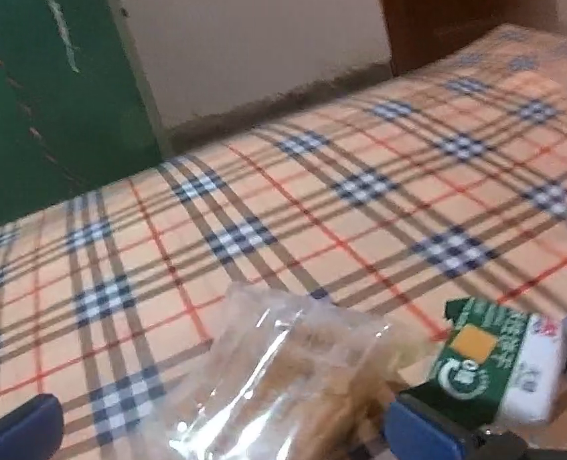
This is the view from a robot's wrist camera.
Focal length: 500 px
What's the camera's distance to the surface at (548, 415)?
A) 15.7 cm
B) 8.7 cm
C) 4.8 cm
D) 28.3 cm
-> A
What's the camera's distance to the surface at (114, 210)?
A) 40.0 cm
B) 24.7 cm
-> A
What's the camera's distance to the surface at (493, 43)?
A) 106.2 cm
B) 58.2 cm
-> B
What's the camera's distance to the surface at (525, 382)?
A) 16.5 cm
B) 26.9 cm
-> A
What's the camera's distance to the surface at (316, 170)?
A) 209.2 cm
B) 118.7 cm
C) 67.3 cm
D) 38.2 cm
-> D
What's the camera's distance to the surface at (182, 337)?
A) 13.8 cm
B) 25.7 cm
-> B
